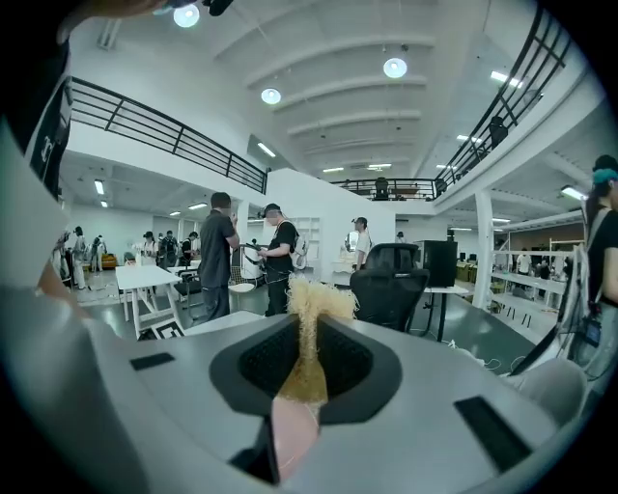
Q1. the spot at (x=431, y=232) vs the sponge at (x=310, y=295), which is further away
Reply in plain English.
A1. Given the spot at (x=431, y=232) and the sponge at (x=310, y=295), the farther one from the lens is the spot at (x=431, y=232).

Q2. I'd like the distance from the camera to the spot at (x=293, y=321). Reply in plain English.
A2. Seen from the camera, the spot at (x=293, y=321) lies at a depth of 0.10 metres.

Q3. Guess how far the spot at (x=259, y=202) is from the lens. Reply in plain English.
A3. The estimated depth of the spot at (x=259, y=202) from the camera is 4.22 metres.

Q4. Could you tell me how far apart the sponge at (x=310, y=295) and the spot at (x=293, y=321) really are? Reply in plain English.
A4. The real-world distance between the sponge at (x=310, y=295) and the spot at (x=293, y=321) is approximately 0.02 metres.

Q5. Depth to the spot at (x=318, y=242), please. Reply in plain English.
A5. From the lens, the spot at (x=318, y=242) is about 3.72 metres away.

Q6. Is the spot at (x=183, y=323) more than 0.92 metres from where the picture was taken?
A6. yes

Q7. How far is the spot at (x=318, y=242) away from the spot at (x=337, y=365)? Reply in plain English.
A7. The spot at (x=318, y=242) and the spot at (x=337, y=365) sit about 3.65 metres from each other.

